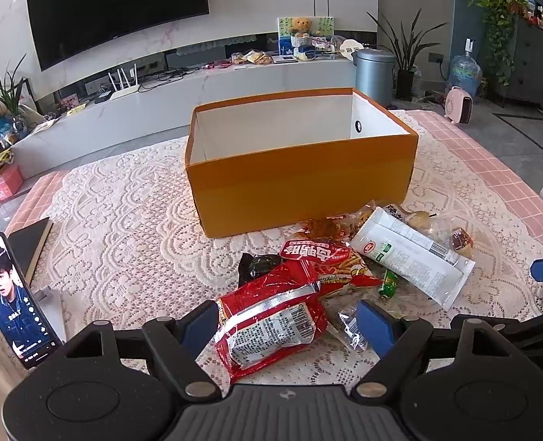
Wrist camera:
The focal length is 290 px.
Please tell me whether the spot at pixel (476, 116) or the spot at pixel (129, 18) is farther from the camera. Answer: The spot at pixel (476, 116).
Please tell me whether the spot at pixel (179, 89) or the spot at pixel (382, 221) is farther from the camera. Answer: The spot at pixel (179, 89).
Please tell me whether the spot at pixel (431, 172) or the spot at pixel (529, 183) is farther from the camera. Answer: The spot at pixel (529, 183).
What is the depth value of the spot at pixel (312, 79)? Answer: Roughly 1.69 m.
